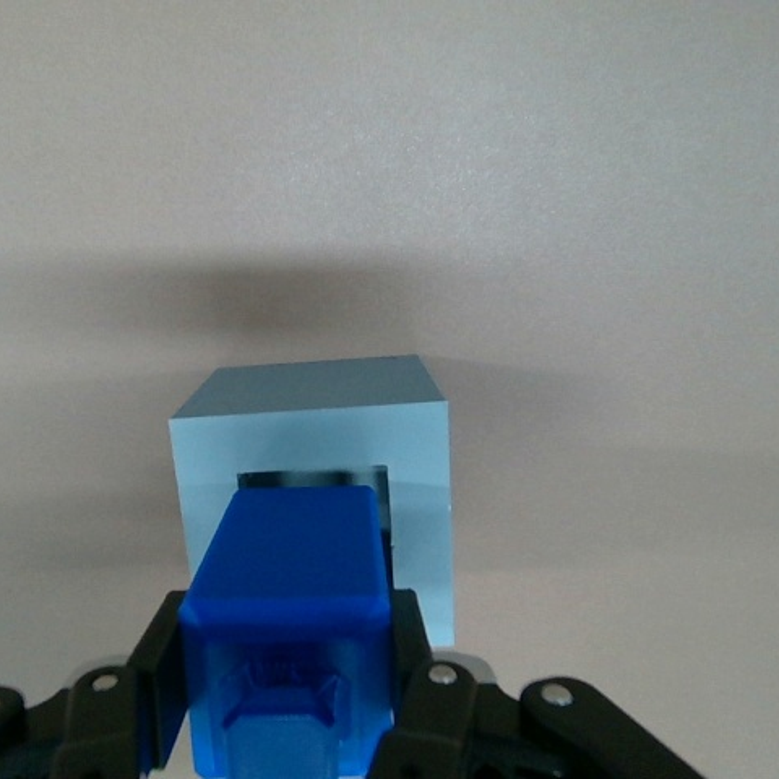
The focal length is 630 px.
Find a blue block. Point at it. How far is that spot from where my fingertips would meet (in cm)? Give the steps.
Where the fingertips would meet: at (295, 605), depth ≈ 15.5 cm
Blue block: at (286, 620), depth ≈ 12.8 cm
Forward = object depth - fingertip depth = 12.8 - 15.5 = -2.7 cm
Right of the fingertips ≈ 0.0 cm
Down from the fingertips ≈ -0.6 cm
Straight-line distance = √(forward² + right² + down²) = √((-2.7)² + 0.0² + (-0.6)²) = 2.8 cm
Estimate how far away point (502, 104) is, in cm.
25.0
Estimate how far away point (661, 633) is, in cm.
30.9
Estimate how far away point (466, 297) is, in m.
0.269
